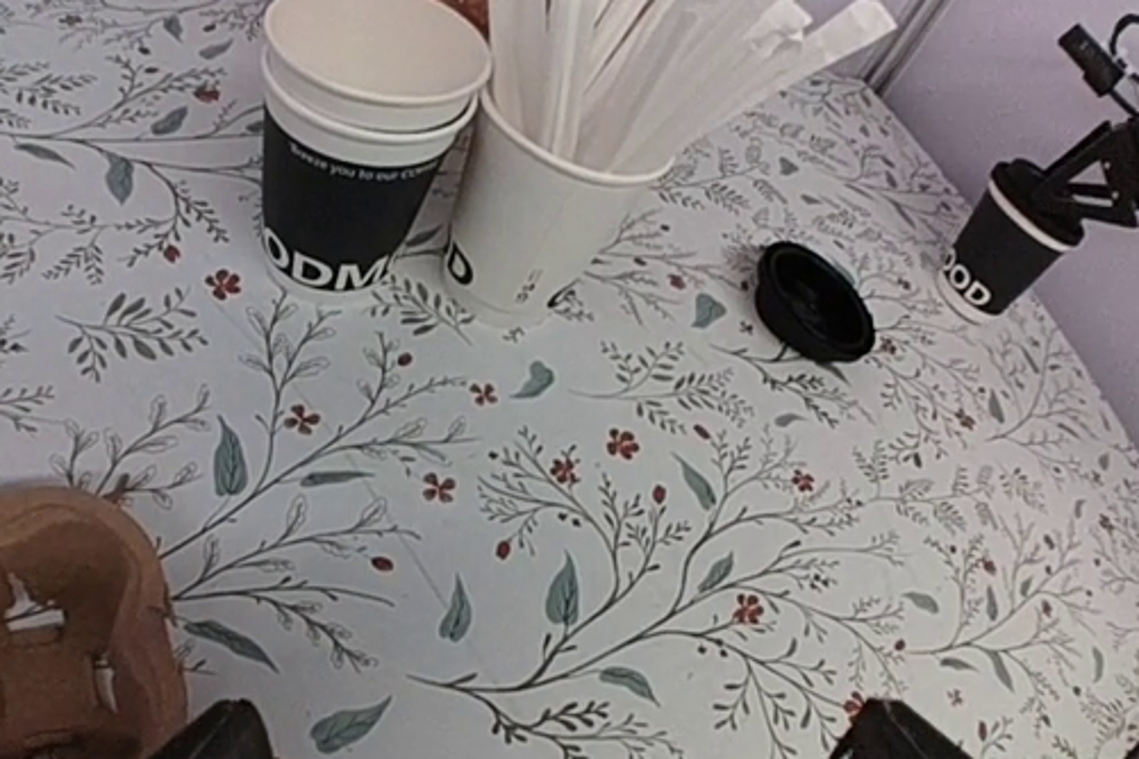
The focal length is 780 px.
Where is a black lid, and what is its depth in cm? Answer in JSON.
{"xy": [808, 303], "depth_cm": 47.5}
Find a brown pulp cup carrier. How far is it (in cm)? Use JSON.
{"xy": [10, 676], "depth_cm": 19.5}
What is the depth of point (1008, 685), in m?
0.351
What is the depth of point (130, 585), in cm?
19.6
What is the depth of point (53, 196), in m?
0.318
